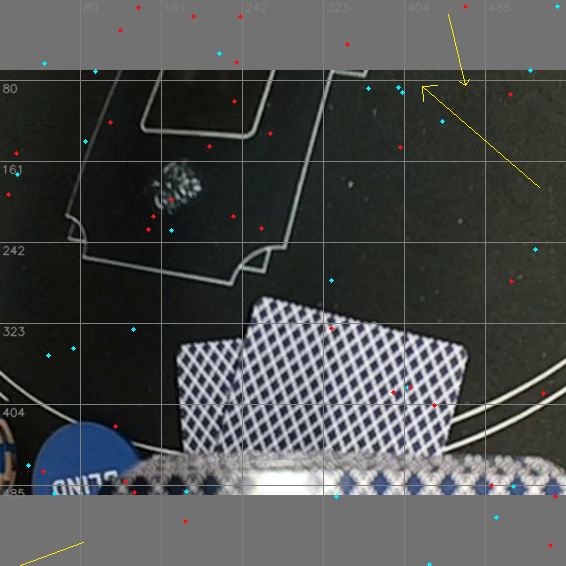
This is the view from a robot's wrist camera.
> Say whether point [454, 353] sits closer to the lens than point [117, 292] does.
Yes
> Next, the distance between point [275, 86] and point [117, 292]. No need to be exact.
3 inches
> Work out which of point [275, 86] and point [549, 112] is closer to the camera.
Point [549, 112]
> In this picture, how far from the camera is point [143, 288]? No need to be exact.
7 inches
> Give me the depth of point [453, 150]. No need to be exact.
6 inches
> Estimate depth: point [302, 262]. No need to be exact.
6 inches
